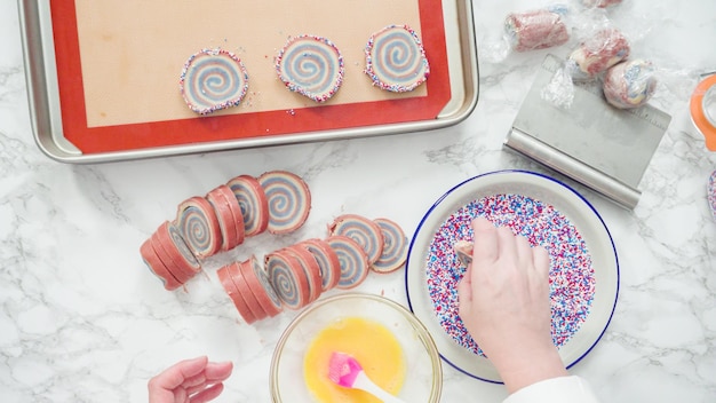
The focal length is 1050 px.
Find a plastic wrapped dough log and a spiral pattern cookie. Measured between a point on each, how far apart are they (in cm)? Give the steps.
Plastic wrapped dough log: at (537, 29), depth ≈ 104.8 cm
Spiral pattern cookie: at (311, 66), depth ≈ 104.5 cm
Difference across the image ≈ 22.9 cm
Depth difference = 104.8 - 104.5 = 0.3 cm
Total distance = √(difference across the image² + depth difference²) = √(22.9² + 0.3²) = 22.9 cm
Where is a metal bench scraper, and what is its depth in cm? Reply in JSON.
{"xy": [588, 137], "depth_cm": 107.3}
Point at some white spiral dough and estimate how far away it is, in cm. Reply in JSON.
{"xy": [213, 80], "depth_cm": 104.1}
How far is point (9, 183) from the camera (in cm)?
107.7
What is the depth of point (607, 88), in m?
1.060
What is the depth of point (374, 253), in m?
1.072
